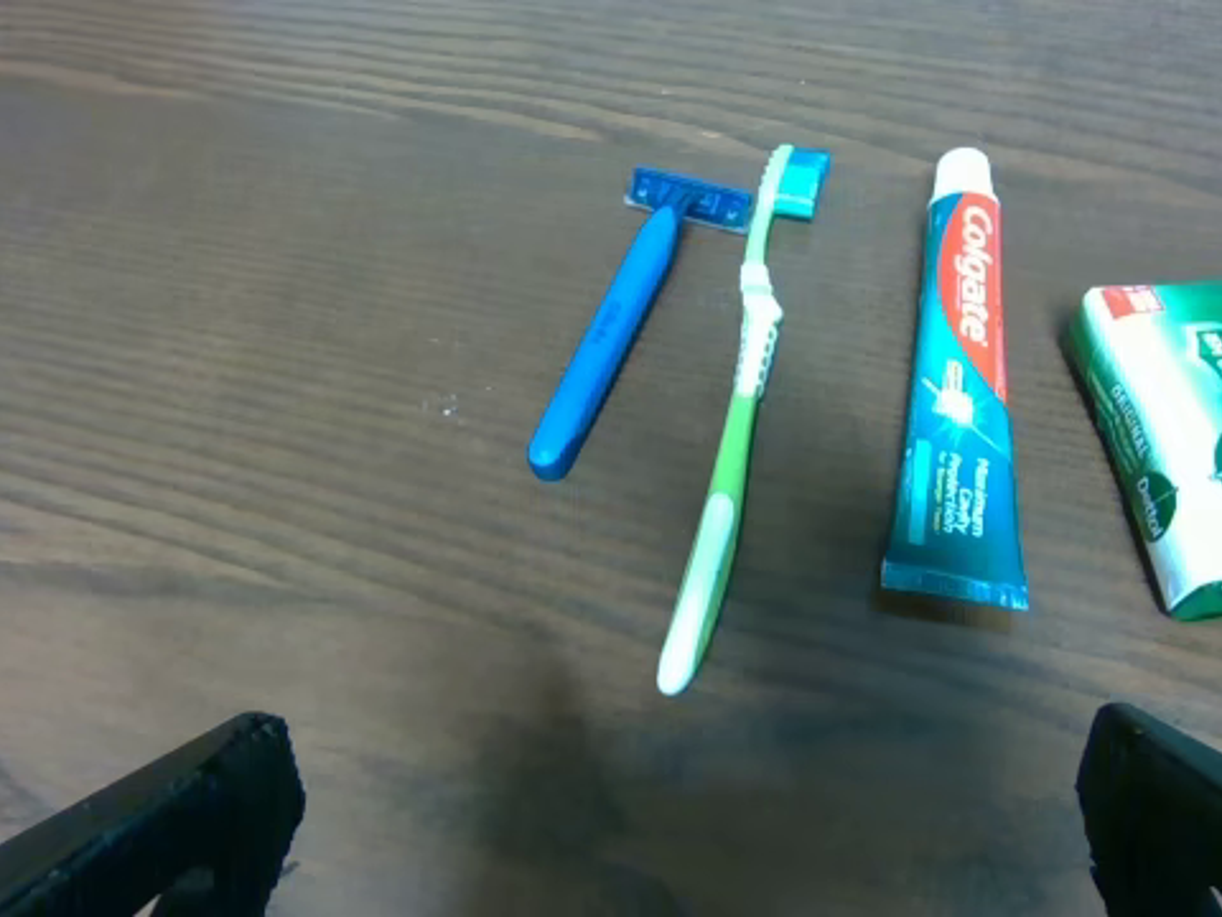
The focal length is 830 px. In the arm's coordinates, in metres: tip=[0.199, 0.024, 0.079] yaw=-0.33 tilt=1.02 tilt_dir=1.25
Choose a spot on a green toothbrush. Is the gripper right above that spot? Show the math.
Green toothbrush: pixel (795, 174)
Going straight down, the gripper lands at: (670, 857)
Error right in the picture ≈ 0.039 m
Error up in the picture ≈ 0.197 m
Picture right, in the arm's axes = (cos(yaw), sin(yaw)) = (cos(-0.33), sin(-0.33)) = (0.946, -0.324)
Picture up, in the arm's axes = (-sin(yaw), cos(yaw)) = (0.324, 0.946)
Move = error right · picture right + error up · picture up = 0.039 · (0.946, -0.324) + 0.197 · (0.324, 0.946) = (0.101, 0.174) m
New position = tip + move = (0.199, 0.024) + (0.101, 0.174) = (0.300, 0.198) m
Length of the move = √(0.101² + 0.174²) = 0.201 m
Lined up (within 0.02 m)? 0.201 ≥ 0.02, so no
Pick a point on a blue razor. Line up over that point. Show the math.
Blue razor: pixel (681, 199)
Going straight down, the gripper lands at: (670, 857)
Error right in the picture ≈ 0.003 m
Error up in the picture ≈ 0.189 m
Picture right, in the arm's axes = (cos(yaw), sin(yaw)) = (cos(-0.33), sin(-0.33)) = (0.946, -0.324)
Picture up, in the arm's axes = (-sin(yaw), cos(yaw)) = (0.324, 0.946)
Move = error right · picture right + error up · picture up = 0.003 · (0.946, -0.324) + 0.189 · (0.324, 0.946) = (0.064, 0.178) m
New position = tip + move = (0.199, 0.024) + (0.064, 0.178) = (0.263, 0.202) m
Length of the move = √(0.064² + 0.178²) = 0.189 m
Already lined up (within 0.02 m)? 0.189 ≥ 0.02, so no
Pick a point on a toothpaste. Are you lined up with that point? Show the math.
Toothpaste: pixel (953, 559)
Going straight down, the gripper lands at: (670, 857)
Error right in the picture ≈ 0.066 m
Error up in the picture ≈ 0.063 m
Picture right, in the arm's axes = (cos(yaw), sin(yaw)) = (cos(-0.33), sin(-0.33)) = (0.946, -0.324)
Picture up, in the arm's axes = (-sin(yaw), cos(yaw)) = (0.324, 0.946)
Move = error right · picture right + error up · picture up = 0.066 · (0.946, -0.324) + 0.063 · (0.324, 0.946) = (0.083, 0.038) m
New position = tip + move = (0.199, 0.024) + (0.083, 0.038) = (0.282, 0.062) m
Length of the move = √(0.083² + 0.038²) = 0.091 m
Lined up (within 0.02 m)? 0.091 ≥ 0.02, so no
